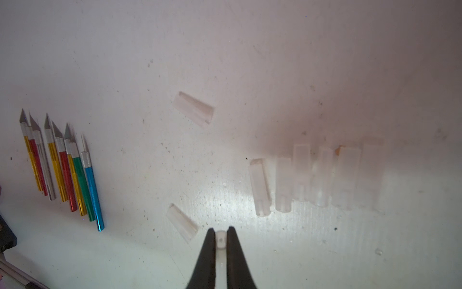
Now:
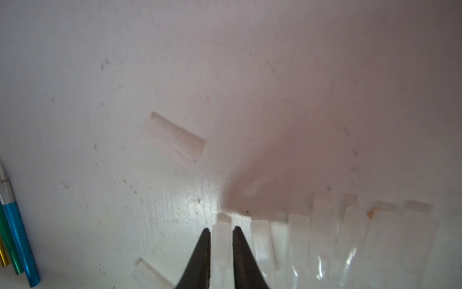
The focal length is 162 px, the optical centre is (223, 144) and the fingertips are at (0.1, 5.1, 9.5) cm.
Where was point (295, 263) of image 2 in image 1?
[282, 194]
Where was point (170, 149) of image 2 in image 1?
[191, 116]
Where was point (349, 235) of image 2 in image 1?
[321, 169]
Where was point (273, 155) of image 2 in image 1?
[261, 113]
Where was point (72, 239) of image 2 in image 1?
[126, 192]
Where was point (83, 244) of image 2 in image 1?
[133, 196]
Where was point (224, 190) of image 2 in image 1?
[229, 143]
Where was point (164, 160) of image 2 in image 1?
[188, 125]
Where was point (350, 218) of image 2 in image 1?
[322, 155]
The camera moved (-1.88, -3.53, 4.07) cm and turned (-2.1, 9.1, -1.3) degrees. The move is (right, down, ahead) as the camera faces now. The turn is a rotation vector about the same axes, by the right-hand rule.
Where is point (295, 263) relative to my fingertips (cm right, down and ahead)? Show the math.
In image 1: (282, 194)
Lens distortion: small
Without the rotation = (282, 194) rotated by (2.1, -9.1, 1.3) degrees = (253, 187)
Shift in y = 187 − 263 = -76 px
Pixels from centre = 187 − 144 = 43 px
Depth = (focal length × move down − pixels from centre × move ahead) ÷ shift = (162 × (-3.53) − 43 × 4.07) ÷ (-76) = (-571.86 − 175.01) ÷ (-76) = -746.87 ÷ (-76) = 9.8 cm
Right of the camera ≈ 4.4 cm
Down from the camera ≈ 6.7 cm
From the fingertips = (right, down, depth) − fingertips = (4.4, 6.7, 9.8) − (0.1, 5.1, 9.5) = (4.3, 1.6, 0.3) cm
Is that point where the fingertips would close? maybe
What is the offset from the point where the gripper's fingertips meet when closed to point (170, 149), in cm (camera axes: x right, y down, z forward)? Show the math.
In image 1: (191, 116)
Lens distortion: small, but non-square pixels can throw off triangulation
Estimated depth ≈ 11.0 cm
Right of the camera = (x − centre x) × depth ÷ focal length = (170 − 223) × 11.0 ÷ 162 = -3.6 cm
Down from the camera = (y − centre y) × depth ÷ focal length = (149 − 144) × 11.0 ÷ 162 = 0.3 cm
From the fingertips = (right, down, depth) − fingertips = (-3.6, 0.3, 11.0) − (0.1, 5.1, 9.5) = (-3.7, -4.8, 1.5) cm
Is that point where the fingertips would close? no
